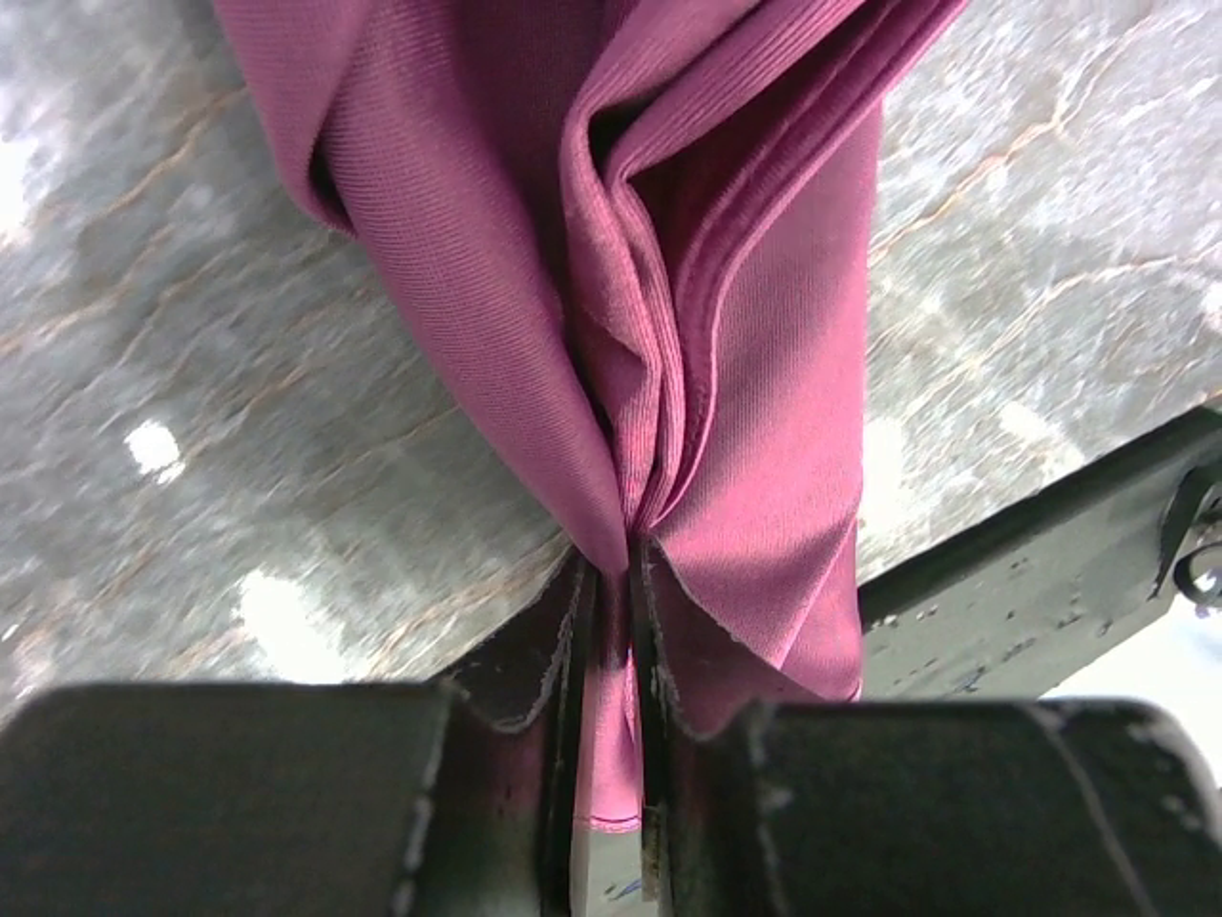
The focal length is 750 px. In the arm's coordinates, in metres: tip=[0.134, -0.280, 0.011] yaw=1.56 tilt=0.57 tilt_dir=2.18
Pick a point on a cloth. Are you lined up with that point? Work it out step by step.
Cloth: at (604, 199)
Where the gripper would land: (601, 540)
Gap right in the picture ≈ -0.004 m
Gap up in the picture ≈ 0.071 m
Picture right, in the arm's axes = (cos(yaw), sin(yaw)) = (cos(1.56), sin(1.56)) = (0.011, 1.000)
Picture up, in the arm's axes = (-sin(yaw), cos(yaw)) = (-1.000, 0.011)
Move = gap right × picture right + gap up × picture up = -0.004 × (0.011, 1.000) + 0.071 × (-1.000, 0.011) = (-0.071, -0.003) m
New position = tip + move = (0.134, -0.280) + (-0.071, -0.003) = (0.063, -0.283) m
Length of the move = √((-0.071)² + (-0.003)²) = 0.071 m
Lined up (within 0.02 m)? 0.071 ≥ 0.02, so no
